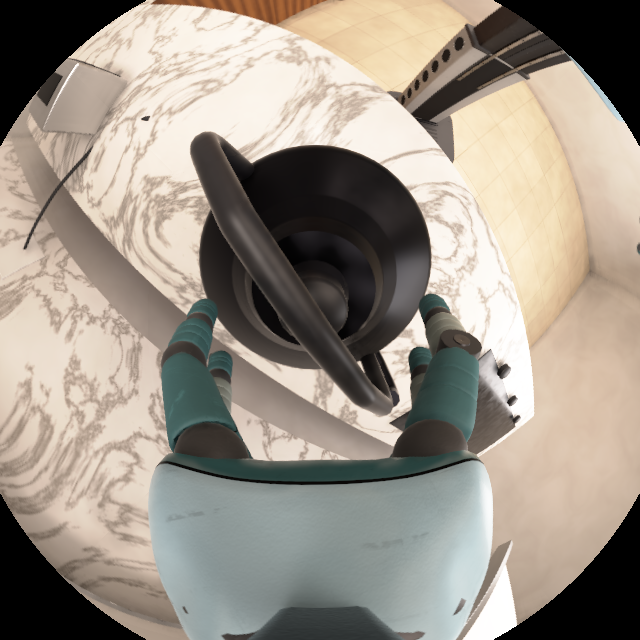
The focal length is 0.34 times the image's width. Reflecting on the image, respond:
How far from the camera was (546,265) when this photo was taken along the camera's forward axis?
4.056 feet

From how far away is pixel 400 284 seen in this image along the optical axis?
0.155m

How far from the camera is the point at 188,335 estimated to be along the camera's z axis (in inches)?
3.07

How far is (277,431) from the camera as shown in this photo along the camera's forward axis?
24.82 inches

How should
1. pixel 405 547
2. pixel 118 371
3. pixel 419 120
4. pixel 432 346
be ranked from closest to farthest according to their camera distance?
pixel 405 547 < pixel 432 346 < pixel 118 371 < pixel 419 120

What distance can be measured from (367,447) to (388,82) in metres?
2.274

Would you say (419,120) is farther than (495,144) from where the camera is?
No

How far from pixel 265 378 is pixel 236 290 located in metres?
0.905

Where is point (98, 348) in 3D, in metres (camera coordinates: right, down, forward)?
(-0.540, 0.070, 0.336)

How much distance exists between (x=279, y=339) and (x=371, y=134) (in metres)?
0.383

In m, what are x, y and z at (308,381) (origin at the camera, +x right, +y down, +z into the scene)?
(-0.029, 0.157, 0.543)

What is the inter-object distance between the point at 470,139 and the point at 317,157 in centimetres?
165.3

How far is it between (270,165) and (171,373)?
5.70 inches

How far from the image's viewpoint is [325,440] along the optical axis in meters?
0.968

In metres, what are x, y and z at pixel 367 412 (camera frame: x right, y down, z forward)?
(0.143, 0.279, 0.611)

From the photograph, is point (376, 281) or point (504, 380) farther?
point (504, 380)

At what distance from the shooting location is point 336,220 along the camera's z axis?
12.0 centimetres

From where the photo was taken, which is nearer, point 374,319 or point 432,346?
point 432,346

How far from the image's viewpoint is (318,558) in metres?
0.016

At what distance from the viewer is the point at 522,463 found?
3.531 ft

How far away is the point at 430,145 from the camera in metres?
0.284

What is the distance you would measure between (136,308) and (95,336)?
0.346 meters

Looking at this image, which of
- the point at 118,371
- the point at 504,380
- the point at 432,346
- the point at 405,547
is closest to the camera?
the point at 405,547
